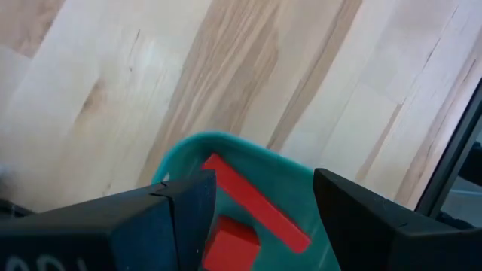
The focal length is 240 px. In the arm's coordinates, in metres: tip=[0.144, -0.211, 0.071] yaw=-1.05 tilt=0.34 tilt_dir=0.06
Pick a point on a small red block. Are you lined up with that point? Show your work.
Small red block: at (233, 244)
Spot straight below the gripper: (240, 157)
Error right in the image ≈ -0.009 m
Error up in the image ≈ -0.055 m
Image right, in the arm's axes = (cos(yaw), sin(yaw)) = (cos(-1.05), sin(-1.05)) = (0.498, -0.867)
Image up, in the arm's axes = (-sin(yaw), cos(yaw)) = (0.867, 0.498)
Move = error right * image right + error up * image up = -0.009 * (0.498, -0.867) + (-0.055) * (0.867, 0.498) = (-0.052, -0.020) m
New position = tip + move = (0.144, -0.211) + (-0.052, -0.020) = (0.092, -0.231) m
Length of the move = sqrt((-0.052)^2 + (-0.020)^2) = 0.056 m
Lined up (within 0.02 m)? 0.056 >= 0.02, so no
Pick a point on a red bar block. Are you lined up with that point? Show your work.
Red bar block: at (239, 189)
Spot straight below the gripper: (240, 157)
Error right in the image ≈ -0.003 m
Error up in the image ≈ -0.020 m
Image right, in the arm's axes = (cos(yaw), sin(yaw)) = (cos(-1.05), sin(-1.05)) = (0.498, -0.867)
Image up, in the arm's axes = (-sin(yaw), cos(yaw)) = (0.867, 0.498)
Move = error right * image right + error up * image up = -0.003 * (0.498, -0.867) + (-0.020) * (0.867, 0.498) = (-0.019, -0.007) m
New position = tip + move = (0.144, -0.211) + (-0.019, -0.007) = (0.125, -0.218) m
Length of the move = sqrt((-0.019)^2 + (-0.007)^2) = 0.02025 m
Lined up (within 0.02 m)? 0.02025 >= 0.02, so no
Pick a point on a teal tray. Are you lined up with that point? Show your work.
Teal tray: at (280, 177)
Spot straight below the gripper: (240, 157)
Error right in the image ≈ 0.032 m
Error up in the image ≈ -0.016 m
Image right, in the arm's axes = (cos(yaw), sin(yaw)) = (cos(-1.05), sin(-1.05)) = (0.498, -0.867)
Image up, in the arm's axes = (-sin(yaw), cos(yaw)) = (0.867, 0.498)
Move = error right * image right + error up * image up = 0.032 * (0.498, -0.867) + (-0.016) * (0.867, 0.498) = (0.002, -0.036) m
New position = tip + move = (0.144, -0.211) + (0.002, -0.036) = (0.146, -0.247) m
Length of the move = sqrt(0.002^2 + (-0.036)^2) = 0.036 m
Lined up (within 0.02 m)? 0.036 >= 0.02, so no
